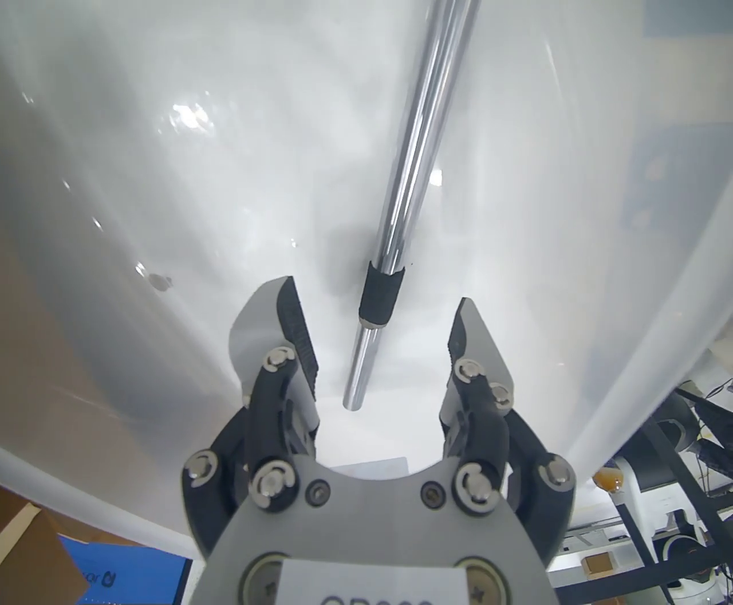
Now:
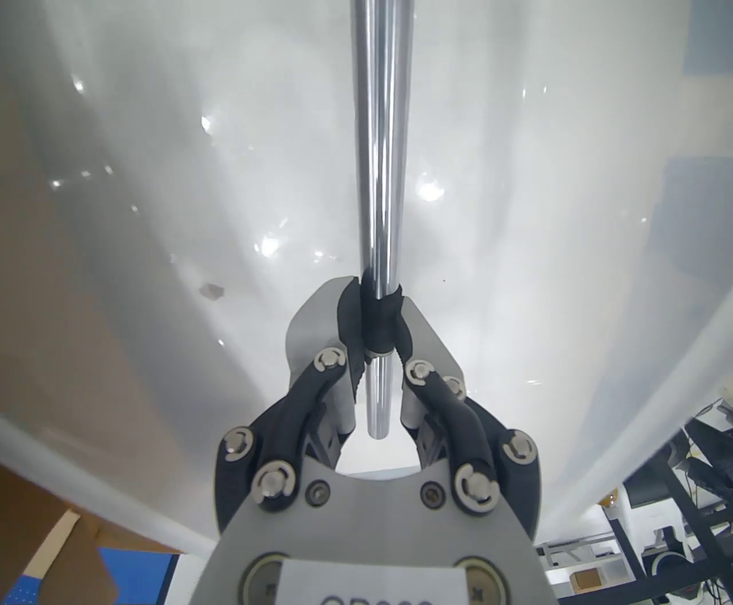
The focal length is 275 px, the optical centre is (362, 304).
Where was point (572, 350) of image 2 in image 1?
[555, 330]
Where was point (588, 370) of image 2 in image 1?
[576, 351]
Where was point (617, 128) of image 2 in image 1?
[576, 75]
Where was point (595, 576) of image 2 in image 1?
[606, 560]
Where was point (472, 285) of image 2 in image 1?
[434, 263]
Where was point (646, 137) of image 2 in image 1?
[613, 84]
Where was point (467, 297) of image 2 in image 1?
[431, 276]
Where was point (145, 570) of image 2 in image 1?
[160, 565]
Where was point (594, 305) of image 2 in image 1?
[573, 280]
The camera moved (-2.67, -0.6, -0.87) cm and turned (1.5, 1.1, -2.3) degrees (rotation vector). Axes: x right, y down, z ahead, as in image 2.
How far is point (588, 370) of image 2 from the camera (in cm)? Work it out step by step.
Match in image 1: (576, 351)
Lens distortion: too large to triangulate
Depth ≈ 22.2 cm
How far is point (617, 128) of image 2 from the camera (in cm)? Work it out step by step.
Match in image 1: (576, 75)
Lens distortion: too large to triangulate
Depth ≈ 11.0 cm
